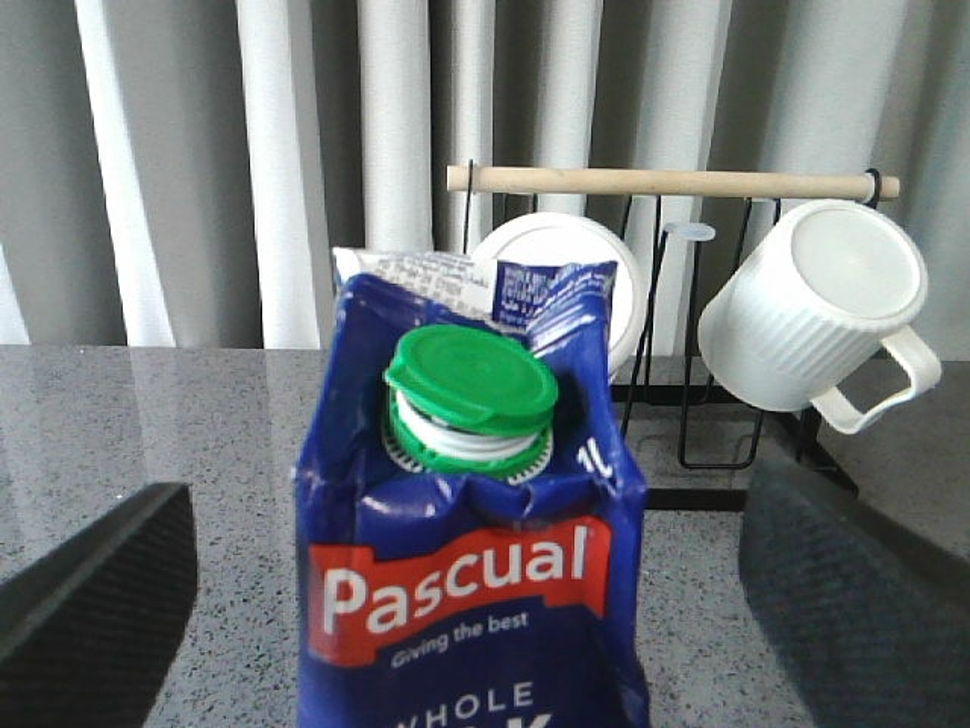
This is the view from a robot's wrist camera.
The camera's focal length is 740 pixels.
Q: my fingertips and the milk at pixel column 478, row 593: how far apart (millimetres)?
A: Looks like 17 mm.
